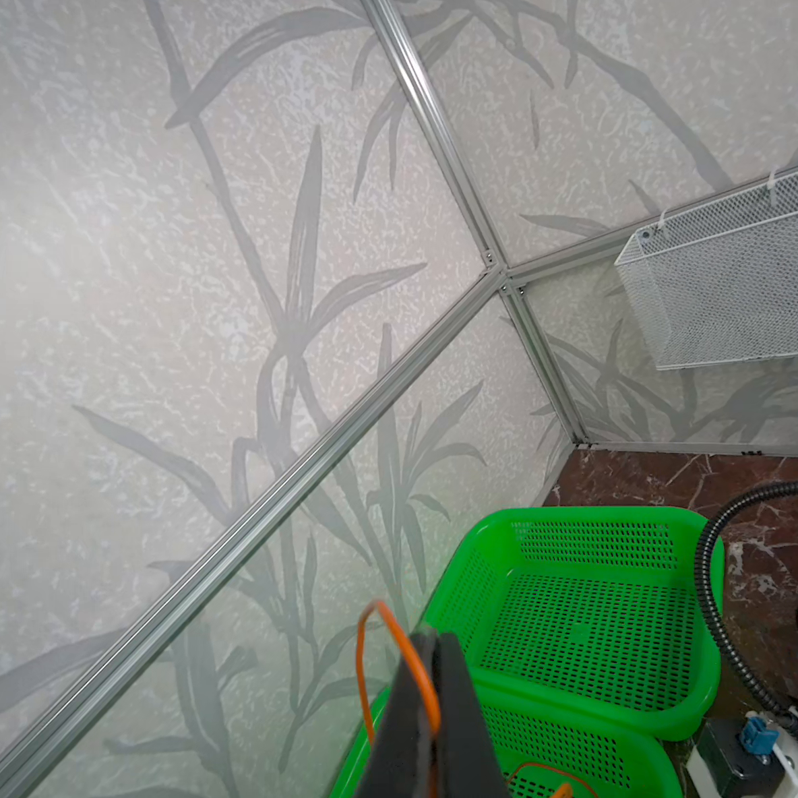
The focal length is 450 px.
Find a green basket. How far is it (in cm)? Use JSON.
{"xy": [565, 598], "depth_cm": 68.4}
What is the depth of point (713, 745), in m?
0.27
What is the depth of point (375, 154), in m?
0.71
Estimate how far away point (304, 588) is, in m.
0.60
